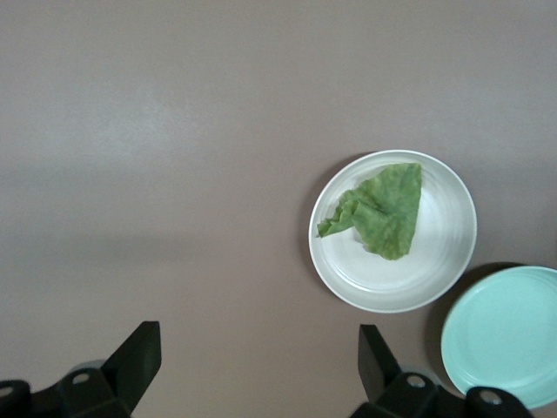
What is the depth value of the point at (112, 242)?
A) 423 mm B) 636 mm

A

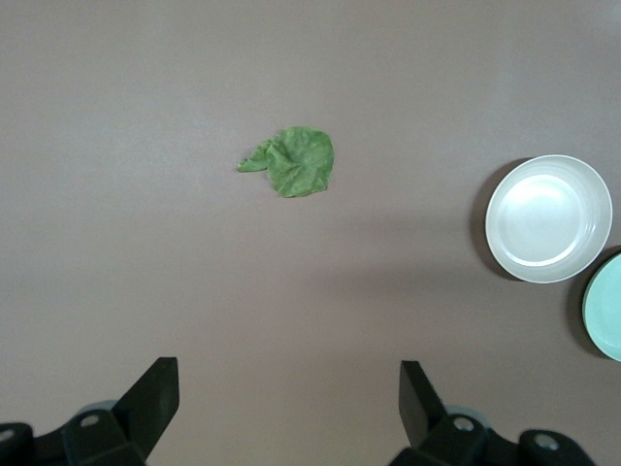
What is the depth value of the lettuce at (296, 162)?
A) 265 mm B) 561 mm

B

